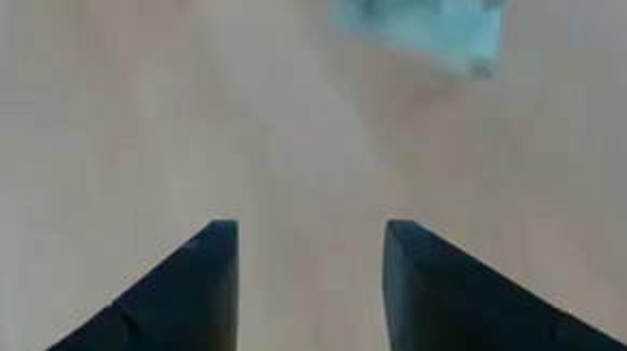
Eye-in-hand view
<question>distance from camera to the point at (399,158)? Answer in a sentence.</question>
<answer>I'd say 0.303 metres.</answer>
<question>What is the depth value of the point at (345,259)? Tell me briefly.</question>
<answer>Close to 0.289 metres.</answer>
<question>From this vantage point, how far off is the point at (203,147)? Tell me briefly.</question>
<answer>0.321 metres.</answer>
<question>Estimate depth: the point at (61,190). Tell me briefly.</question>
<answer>0.324 metres or so.</answer>
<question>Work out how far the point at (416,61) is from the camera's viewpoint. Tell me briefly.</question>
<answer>Roughly 0.322 metres.</answer>
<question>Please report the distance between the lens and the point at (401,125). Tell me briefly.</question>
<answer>Somewhere near 0.310 metres.</answer>
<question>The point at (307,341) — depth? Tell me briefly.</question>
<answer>Estimated at 0.277 metres.</answer>
